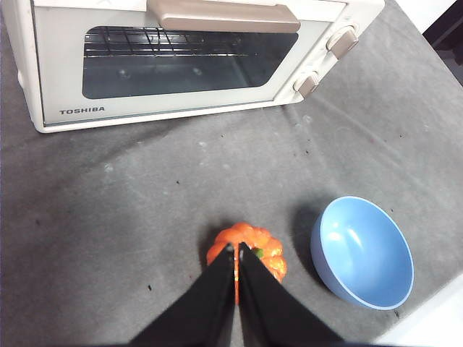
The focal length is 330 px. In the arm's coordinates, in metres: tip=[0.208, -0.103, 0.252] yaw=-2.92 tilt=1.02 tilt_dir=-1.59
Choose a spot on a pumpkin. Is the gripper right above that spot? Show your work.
Pumpkin: pixel (268, 249)
Going straight down, the gripper lands at: (148, 344)
Offset right in the image ≈ 0.106 m
Offset up in the image ≈ 0.089 m
Image right, in the arm's axes = (cos(yaw), sin(yaw)) = (cos(-2.92), sin(-2.92)) = (-0.976, -0.220)
Image up, in the arm's axes = (-sin(yaw), cos(yaw)) = (0.220, -0.976)
Move = offset right · image right + offset up · image up = 0.106 · (-0.976, -0.220) + 0.089 · (0.220, -0.976) = (-0.084, -0.110) m
Goal = tip + move = (0.208, -0.103) + (-0.084, -0.110) = (0.124, -0.213) m
Length of the move = √((-0.084)² + (-0.110)²) = 0.138 m
Lined up (within 0.02 m)? 0.138 ≥ 0.02, so no
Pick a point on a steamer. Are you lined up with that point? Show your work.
Steamer: pixel (189, 58)
Going straight down, the gripper lands at: (148, 344)
Offset right in the image ≈ -0.003 m
Offset up in the image ≈ 0.360 m
Image right, in the arm's axes = (cos(yaw), sin(yaw)) = (cos(-2.92), sin(-2.92)) = (-0.976, -0.220)
Image up, in the arm's axes = (-sin(yaw), cos(yaw)) = (0.220, -0.976)
Move = offset right · image right + offset up · image up = -0.003 · (-0.976, -0.220) + 0.360 · (0.220, -0.976) = (0.082, -0.351) m
Goal = tip + move = (0.208, -0.103) + (0.082, -0.351) = (0.290, -0.454) m
Length of the move = √(0.082² + (-0.351)²) = 0.360 m
Lined up (within 0.02 m)? 0.360 ≥ 0.02, so no
